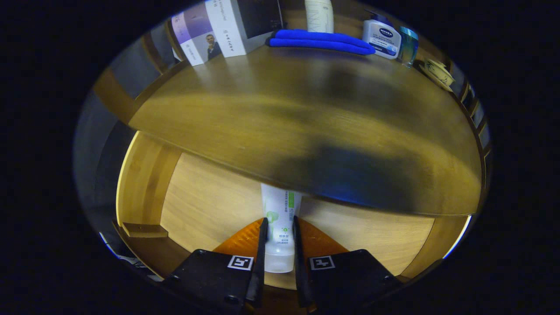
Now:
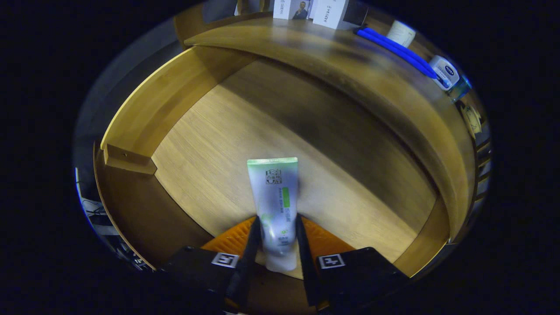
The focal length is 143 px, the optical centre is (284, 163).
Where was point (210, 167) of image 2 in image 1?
[203, 226]
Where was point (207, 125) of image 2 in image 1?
[188, 192]
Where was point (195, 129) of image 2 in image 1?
[181, 197]
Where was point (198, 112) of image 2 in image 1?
[177, 182]
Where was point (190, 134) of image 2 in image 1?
[179, 202]
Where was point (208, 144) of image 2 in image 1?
[195, 208]
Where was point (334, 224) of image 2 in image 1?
hidden
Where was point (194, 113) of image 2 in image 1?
[174, 183]
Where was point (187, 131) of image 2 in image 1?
[176, 200]
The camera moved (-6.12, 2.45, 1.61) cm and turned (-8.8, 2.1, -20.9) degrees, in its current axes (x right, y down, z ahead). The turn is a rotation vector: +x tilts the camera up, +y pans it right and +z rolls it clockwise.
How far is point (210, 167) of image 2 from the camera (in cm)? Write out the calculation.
Same point in image 1: (203, 226)
Lens distortion: too large to triangulate
Depth by eye ≈ 15.9 cm
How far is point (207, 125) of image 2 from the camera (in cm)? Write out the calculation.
Same point in image 1: (188, 192)
Lens distortion: too large to triangulate
Depth by eye ≈ 16.9 cm
